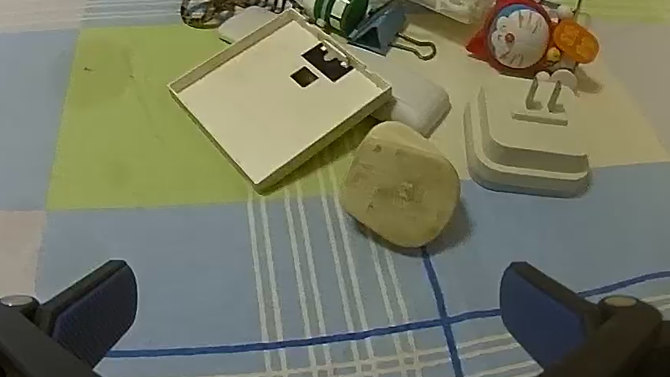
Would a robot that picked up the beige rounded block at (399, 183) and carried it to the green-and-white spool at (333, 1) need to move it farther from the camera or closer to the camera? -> Farther
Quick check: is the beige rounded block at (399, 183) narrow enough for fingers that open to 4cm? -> No
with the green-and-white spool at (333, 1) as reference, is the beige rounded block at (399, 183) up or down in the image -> Down
